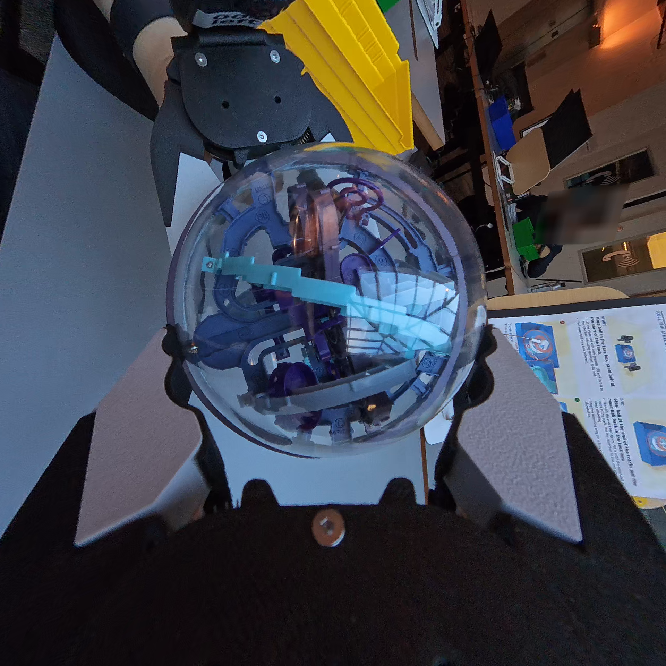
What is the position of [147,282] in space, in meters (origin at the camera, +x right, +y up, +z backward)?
(-0.162, 0.044, -0.244)

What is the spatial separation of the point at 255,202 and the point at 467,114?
8.630 feet

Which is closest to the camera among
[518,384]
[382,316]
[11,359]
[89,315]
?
[518,384]

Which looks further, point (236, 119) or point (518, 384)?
point (236, 119)

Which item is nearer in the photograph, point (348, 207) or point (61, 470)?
point (61, 470)

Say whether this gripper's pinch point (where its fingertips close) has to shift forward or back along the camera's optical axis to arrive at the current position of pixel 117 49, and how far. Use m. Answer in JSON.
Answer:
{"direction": "forward", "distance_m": 0.081}

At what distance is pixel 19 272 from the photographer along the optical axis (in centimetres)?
18.9

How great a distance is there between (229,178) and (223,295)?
0.184ft

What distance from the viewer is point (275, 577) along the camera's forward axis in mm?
44

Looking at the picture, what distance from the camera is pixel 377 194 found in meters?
0.120

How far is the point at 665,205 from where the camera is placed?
3.290 m

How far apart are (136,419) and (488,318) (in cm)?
56.7

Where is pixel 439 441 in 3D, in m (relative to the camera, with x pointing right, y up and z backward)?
(0.232, -0.237, -0.608)

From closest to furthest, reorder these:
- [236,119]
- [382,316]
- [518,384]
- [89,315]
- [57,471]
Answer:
[57,471], [518,384], [382,316], [236,119], [89,315]

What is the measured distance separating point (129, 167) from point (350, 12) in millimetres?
498

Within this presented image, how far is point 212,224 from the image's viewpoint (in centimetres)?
12.6

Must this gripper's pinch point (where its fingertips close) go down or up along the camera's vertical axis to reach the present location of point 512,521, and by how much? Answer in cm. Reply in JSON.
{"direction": "down", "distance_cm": 5.0}

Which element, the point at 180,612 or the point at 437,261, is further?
the point at 437,261

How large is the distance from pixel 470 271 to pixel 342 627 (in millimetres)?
117

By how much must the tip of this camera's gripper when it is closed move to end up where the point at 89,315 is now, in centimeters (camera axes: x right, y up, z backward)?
(-18.3, 0.0, -5.9)

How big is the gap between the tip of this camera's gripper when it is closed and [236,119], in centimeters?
11.7

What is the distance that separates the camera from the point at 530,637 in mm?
39

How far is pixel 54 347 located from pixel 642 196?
5363 mm

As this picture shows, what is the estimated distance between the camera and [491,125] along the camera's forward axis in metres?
1.992

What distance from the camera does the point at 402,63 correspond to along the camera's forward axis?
0.541 metres

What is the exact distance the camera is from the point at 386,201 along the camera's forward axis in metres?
0.119

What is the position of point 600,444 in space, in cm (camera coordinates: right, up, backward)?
(41.2, -17.2, -43.1)
